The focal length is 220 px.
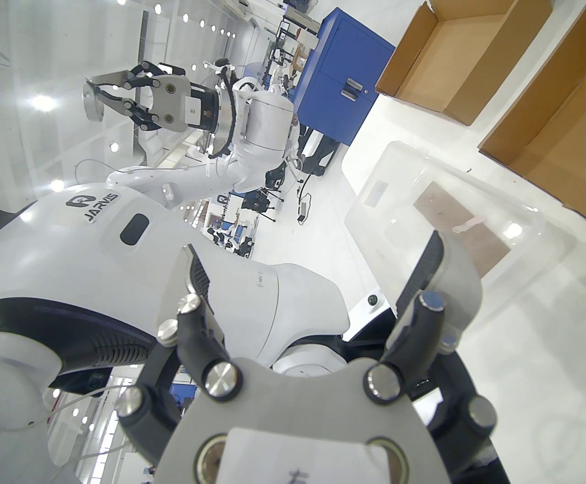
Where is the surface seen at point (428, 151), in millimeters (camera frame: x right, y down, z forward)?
(267, -170, 447)

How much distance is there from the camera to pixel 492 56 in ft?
1.018

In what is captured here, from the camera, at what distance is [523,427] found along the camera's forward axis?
0.696 feet

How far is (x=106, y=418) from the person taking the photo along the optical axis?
3.598 m

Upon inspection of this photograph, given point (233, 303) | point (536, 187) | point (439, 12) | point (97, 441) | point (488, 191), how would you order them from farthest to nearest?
point (97, 441)
point (439, 12)
point (233, 303)
point (488, 191)
point (536, 187)

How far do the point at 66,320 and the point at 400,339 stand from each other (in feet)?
1.192

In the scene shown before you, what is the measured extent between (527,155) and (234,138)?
16.71 inches

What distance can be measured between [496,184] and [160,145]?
22.261 feet

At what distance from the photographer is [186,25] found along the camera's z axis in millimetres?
4808

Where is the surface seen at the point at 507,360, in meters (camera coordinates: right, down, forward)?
(0.250, 0.152, 0.248)

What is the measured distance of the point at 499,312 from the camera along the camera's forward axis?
27.1 centimetres

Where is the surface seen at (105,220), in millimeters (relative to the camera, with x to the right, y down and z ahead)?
(-266, -18, 283)

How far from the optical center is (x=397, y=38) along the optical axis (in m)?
2.057

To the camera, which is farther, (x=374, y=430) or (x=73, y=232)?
(x=73, y=232)

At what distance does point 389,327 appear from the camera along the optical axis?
84.0 centimetres

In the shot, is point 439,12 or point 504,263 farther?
point 439,12

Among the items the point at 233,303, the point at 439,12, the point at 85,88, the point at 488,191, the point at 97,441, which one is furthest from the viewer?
the point at 97,441

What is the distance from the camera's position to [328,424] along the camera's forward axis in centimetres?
4.9

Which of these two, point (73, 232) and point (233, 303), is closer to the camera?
point (73, 232)

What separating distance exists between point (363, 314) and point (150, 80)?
105.7 centimetres

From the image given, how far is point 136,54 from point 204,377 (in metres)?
6.375

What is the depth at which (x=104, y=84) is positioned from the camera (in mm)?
244

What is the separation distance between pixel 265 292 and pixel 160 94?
0.365 m
